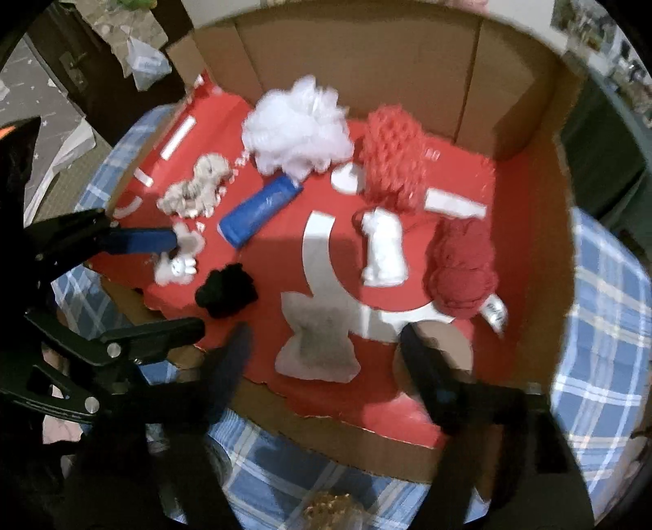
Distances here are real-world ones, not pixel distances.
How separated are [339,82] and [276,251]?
167 mm

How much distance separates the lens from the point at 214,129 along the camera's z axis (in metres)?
0.237

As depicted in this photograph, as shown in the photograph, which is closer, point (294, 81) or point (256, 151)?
point (256, 151)

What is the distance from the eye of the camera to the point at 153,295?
19.1cm

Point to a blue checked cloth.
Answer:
(598,326)

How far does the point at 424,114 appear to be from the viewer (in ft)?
0.618

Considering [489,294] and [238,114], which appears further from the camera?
[238,114]

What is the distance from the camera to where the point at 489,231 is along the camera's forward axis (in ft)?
0.557

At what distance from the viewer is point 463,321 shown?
0.151m

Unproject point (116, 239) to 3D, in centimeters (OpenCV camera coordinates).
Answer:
(-13.5, -1.3, 12.3)

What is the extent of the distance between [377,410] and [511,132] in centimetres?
24.5

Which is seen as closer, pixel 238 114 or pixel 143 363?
pixel 143 363

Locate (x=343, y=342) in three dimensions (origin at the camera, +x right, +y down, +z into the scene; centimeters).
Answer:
(1.2, 5.0, 14.5)

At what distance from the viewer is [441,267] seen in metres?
0.148

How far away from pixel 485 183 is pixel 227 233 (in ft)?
0.742

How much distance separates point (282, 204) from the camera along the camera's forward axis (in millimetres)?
197

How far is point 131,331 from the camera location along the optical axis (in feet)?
0.281

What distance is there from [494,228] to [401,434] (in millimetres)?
168
